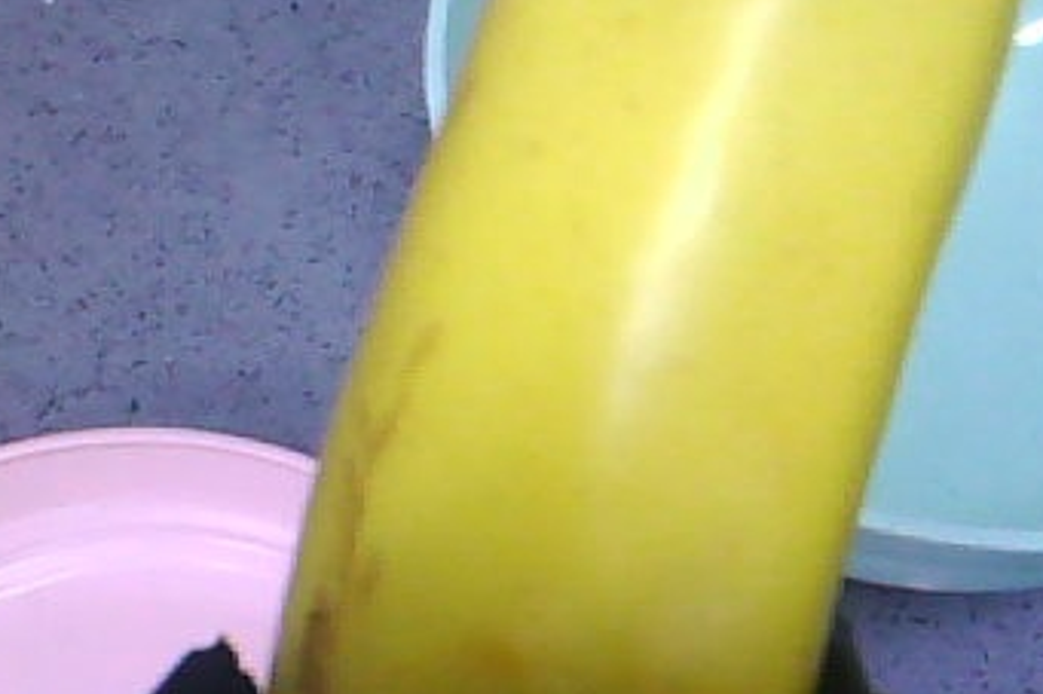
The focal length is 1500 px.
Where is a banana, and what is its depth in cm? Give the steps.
Position in the image: (613, 414)
Endpoints: (332, 437), (846, 549)
Apparent size = √((846 − 332)² + (549 − 437)²) = 526 px
Physical size ≈ 3.7 cm
Depth = focal length × physical size ÷ apparent size = 1500 × 3.7 ÷ 526 = 10.6 cm
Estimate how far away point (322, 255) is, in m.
0.368
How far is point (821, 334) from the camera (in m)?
0.101
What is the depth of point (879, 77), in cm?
10.1
